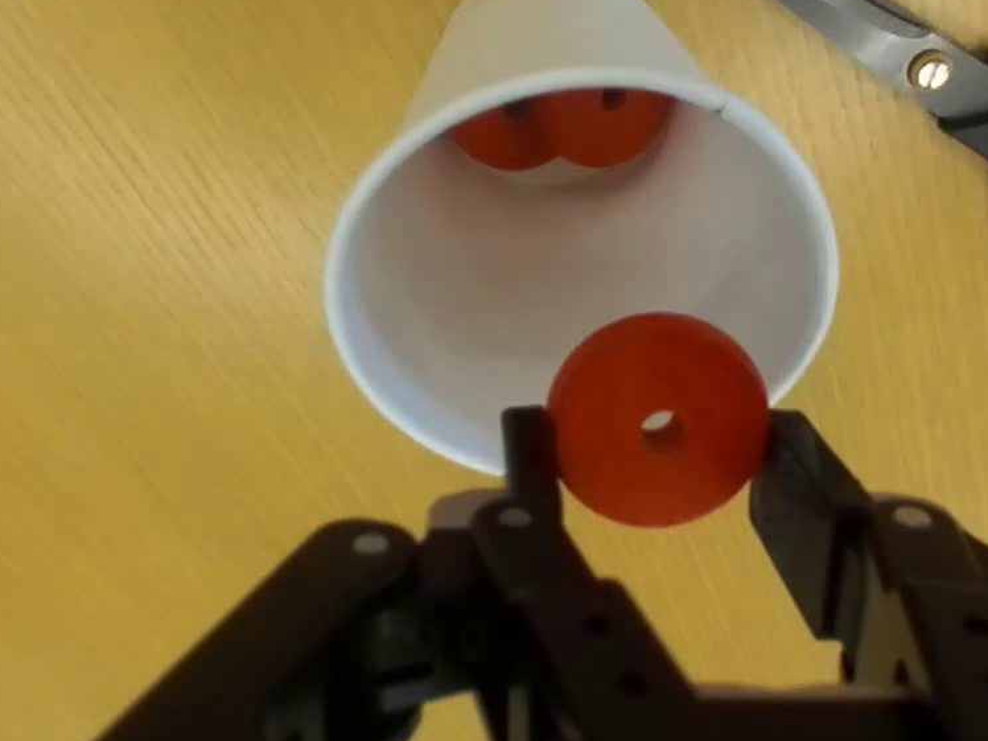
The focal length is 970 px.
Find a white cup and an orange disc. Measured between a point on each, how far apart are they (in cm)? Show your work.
White cup: at (492, 263), depth ≈ 23.7 cm
Orange disc: at (655, 395), depth ≈ 16.5 cm
Gap across the image ≈ 3.9 cm
Depth gap = 23.7 − 16.5 = 7.2 cm
Distance = √(gap across the image² + depth gap²) = √(3.9² + 7.2²) = 8.2 cm
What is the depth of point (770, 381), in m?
0.18
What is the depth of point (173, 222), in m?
0.28
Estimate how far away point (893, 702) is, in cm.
9.5
